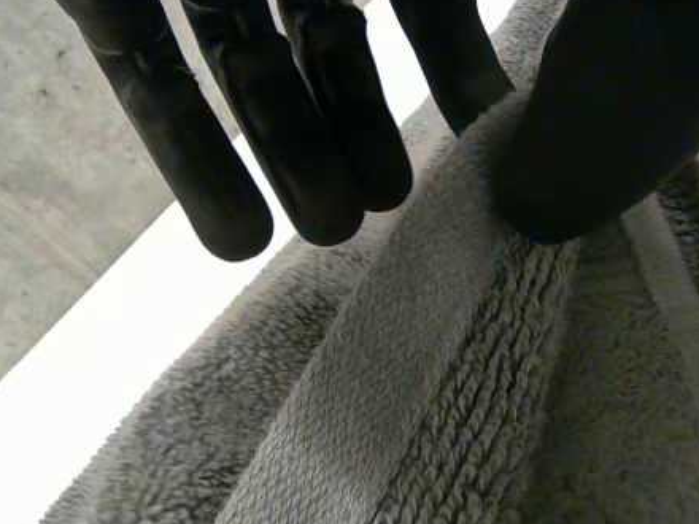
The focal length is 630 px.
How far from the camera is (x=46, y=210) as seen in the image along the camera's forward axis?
60.0 centimetres

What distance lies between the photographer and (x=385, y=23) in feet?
1.960

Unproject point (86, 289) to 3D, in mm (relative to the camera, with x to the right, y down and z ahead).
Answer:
(-250, 26, 620)

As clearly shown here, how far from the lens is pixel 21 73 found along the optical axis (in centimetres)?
58.6

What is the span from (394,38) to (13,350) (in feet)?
1.438

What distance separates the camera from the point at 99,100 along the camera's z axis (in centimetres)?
62.0

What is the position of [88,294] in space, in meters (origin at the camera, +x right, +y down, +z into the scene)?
(-0.237, 0.030, 0.590)

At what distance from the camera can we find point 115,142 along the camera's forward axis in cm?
62.9

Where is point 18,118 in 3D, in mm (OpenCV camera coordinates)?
(-298, -130, 585)

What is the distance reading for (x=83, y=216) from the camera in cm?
61.6

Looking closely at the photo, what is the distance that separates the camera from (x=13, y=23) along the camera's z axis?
580 millimetres

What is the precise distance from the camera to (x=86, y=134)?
61.5 centimetres

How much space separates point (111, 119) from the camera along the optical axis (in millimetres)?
627

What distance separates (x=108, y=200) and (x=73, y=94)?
104 millimetres
